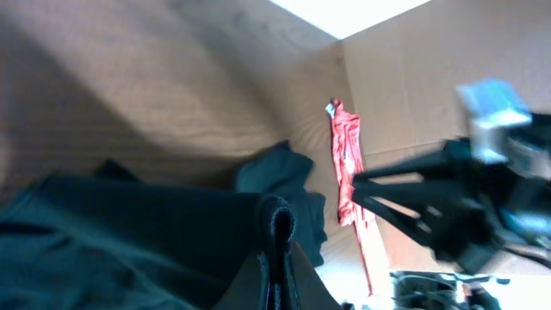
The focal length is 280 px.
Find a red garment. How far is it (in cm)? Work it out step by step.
Pixel: (355, 214)
Edges: (335, 99), (373, 293)
Apparent size = sqrt((373 - 335)^2 + (293 - 99)^2) = 198 px
Actual size ≈ 58.1 cm
Distance = focal length * actual size / apparent size = 280 * 58.1 / 198 = 82.2 cm
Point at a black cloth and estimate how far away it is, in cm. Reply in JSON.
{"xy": [96, 261], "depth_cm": 25.8}
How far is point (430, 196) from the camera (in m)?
0.20
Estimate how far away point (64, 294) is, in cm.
23.9
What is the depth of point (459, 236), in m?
0.21
